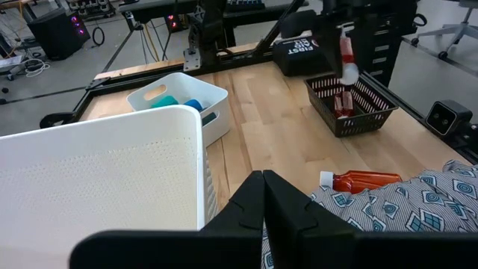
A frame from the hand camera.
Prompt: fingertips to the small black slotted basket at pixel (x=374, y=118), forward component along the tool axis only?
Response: 31.2 cm

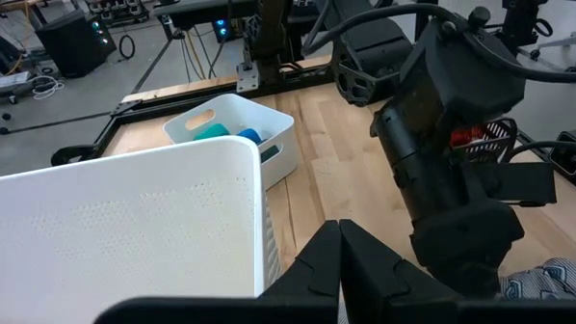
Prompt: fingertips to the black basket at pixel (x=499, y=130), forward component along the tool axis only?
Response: 34.4 cm

